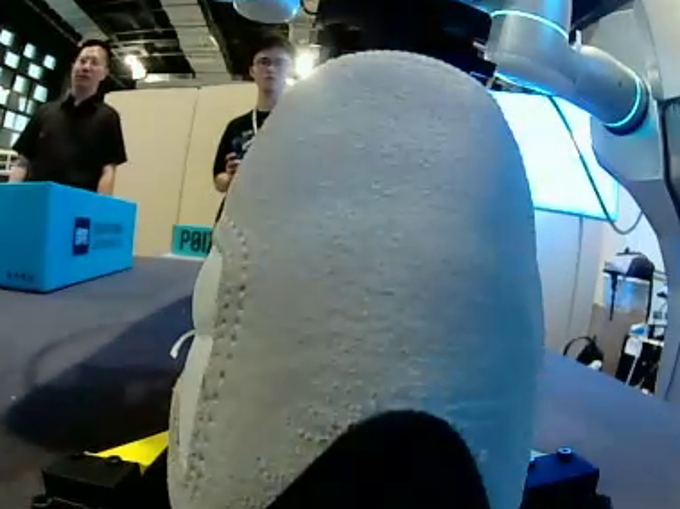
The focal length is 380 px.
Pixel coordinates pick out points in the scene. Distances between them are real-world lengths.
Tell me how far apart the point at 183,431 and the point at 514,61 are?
0.56m

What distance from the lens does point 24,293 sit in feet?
1.16

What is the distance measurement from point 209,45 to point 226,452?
623.6 cm

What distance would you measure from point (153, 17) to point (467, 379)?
633.1cm

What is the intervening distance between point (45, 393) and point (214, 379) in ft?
0.56

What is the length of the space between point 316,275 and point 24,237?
491 mm

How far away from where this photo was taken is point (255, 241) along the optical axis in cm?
7.2

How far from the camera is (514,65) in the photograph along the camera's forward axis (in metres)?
0.44

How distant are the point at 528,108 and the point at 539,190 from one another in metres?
0.50

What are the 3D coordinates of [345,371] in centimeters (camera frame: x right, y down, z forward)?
(0.1, 2.0, 6.2)

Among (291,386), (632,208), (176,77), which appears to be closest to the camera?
(291,386)

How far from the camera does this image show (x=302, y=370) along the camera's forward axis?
6.3cm

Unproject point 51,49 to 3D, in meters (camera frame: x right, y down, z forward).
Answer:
(-4.623, -3.551, 4.182)

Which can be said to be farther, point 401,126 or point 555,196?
point 555,196

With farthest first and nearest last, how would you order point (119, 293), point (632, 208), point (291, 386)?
point (632, 208), point (119, 293), point (291, 386)

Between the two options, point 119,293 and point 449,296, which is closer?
point 449,296

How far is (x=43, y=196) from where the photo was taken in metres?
0.36

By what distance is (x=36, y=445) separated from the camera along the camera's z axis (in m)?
0.11

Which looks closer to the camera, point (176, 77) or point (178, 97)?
point (178, 97)

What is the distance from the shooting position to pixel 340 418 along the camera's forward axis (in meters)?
0.06

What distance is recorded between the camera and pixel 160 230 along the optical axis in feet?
7.78

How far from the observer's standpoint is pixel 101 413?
153 millimetres

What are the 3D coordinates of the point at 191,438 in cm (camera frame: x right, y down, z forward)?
(-2.9, 3.5, 6.3)
